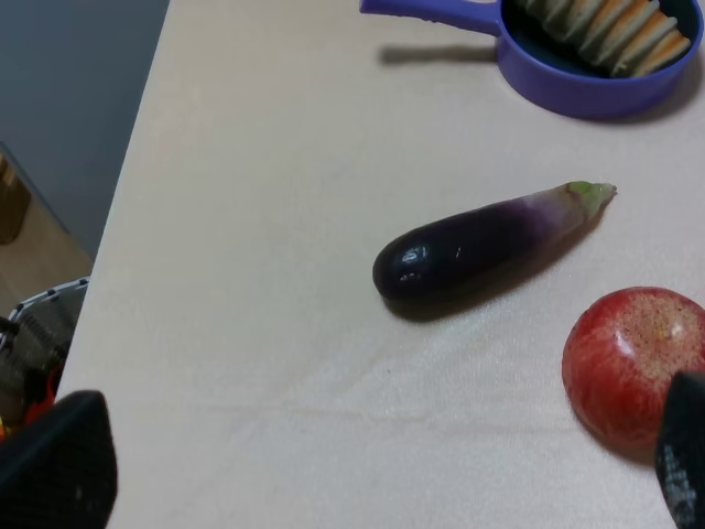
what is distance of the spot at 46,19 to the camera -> 749 millimeters
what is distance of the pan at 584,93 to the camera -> 446 millimeters
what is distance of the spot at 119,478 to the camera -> 356 millimeters
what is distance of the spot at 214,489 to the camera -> 349 millimeters
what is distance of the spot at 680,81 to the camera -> 476 millimeters
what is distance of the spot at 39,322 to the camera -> 920 millimeters
